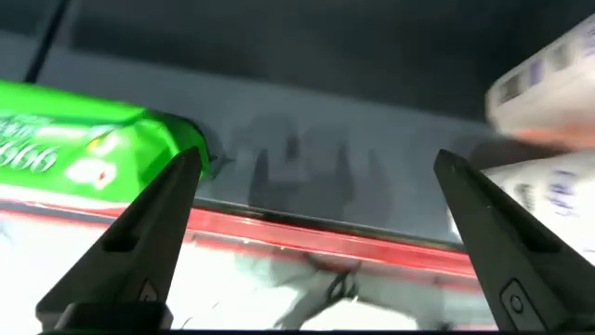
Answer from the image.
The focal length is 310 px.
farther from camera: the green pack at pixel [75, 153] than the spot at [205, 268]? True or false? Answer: false
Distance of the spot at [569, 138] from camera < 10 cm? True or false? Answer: false
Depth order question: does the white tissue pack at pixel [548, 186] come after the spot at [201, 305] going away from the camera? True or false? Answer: false
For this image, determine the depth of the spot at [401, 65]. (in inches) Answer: I'd estimate 13.4 in.
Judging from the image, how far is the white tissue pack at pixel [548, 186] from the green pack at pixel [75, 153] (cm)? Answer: The distance is about 30.0 cm.
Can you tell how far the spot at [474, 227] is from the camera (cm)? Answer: About 10.0 cm.
